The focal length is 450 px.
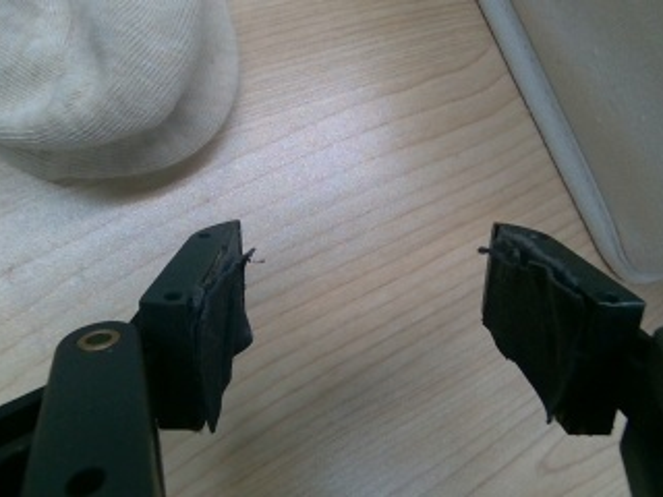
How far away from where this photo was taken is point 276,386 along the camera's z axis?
12.4cm

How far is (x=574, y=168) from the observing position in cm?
15.0

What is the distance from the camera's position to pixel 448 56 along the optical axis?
0.154 meters

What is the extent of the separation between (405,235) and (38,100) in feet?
0.331

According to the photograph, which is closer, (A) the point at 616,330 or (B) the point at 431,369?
(A) the point at 616,330

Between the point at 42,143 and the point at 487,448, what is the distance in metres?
0.142

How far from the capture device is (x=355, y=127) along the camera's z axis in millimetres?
142

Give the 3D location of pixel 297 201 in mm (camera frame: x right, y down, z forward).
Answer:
(-10, -14, 134)

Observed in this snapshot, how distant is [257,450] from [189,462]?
18mm

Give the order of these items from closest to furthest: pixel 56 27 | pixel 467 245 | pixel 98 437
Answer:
pixel 98 437
pixel 56 27
pixel 467 245

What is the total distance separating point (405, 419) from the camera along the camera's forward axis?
131 mm

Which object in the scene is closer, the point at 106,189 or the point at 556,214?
the point at 106,189

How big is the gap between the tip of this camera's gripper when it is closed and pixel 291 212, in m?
0.032

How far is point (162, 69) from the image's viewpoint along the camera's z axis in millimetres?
101

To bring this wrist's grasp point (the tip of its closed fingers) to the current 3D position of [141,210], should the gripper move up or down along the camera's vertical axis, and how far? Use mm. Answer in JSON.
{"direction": "up", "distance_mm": 18}

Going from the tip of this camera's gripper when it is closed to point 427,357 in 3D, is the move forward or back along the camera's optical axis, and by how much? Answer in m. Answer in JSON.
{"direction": "forward", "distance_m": 0.022}

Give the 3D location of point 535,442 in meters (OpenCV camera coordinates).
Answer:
(0.063, 0.060, 0.139)

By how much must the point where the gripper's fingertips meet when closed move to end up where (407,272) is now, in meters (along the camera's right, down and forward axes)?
(0.016, 0.000, 0.024)

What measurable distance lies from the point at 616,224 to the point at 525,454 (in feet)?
0.256

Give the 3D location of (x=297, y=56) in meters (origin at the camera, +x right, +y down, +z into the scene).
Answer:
(-0.011, -0.060, 0.141)

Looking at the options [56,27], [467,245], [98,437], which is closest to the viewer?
[98,437]

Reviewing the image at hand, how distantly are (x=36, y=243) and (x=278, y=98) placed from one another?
0.079m

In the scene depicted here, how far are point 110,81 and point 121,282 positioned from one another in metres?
0.051

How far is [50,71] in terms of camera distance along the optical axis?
0.096 metres

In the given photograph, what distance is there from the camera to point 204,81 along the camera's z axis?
122 mm

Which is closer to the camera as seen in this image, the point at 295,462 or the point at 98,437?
the point at 98,437

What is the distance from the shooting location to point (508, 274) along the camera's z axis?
0.092 meters
